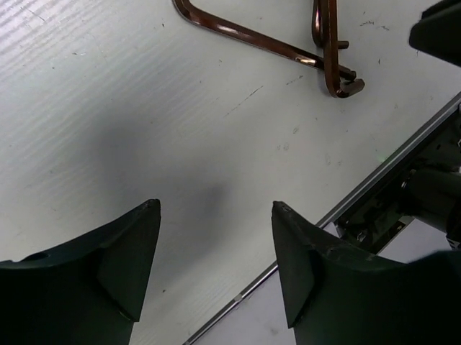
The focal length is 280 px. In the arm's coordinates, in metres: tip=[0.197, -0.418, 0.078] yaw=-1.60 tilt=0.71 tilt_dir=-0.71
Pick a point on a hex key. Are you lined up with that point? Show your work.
Hex key: pixel (194, 14)
Going straight down, the gripper lands at: (177, 173)
Offset right in the image ≈ 0.013 m
Offset up in the image ≈ 0.098 m
Image right, in the arm's axes = (cos(yaw), sin(yaw)) = (cos(-1.60), sin(-1.60)) = (-0.029, -1.000)
Image up, in the arm's axes = (-sin(yaw), cos(yaw)) = (1.000, -0.029)
Move = offset right * image right + offset up * image up = 0.013 * (-0.029, -1.000) + 0.098 * (1.000, -0.029) = (0.098, -0.016) m
Goal = tip + move = (0.197, -0.418) + (0.098, -0.016) = (0.295, -0.434) m
Distance to move = sqrt(0.098^2 + (-0.016)^2) = 0.099 m
Lined up (within 0.02 m)? 0.099 >= 0.02, so no
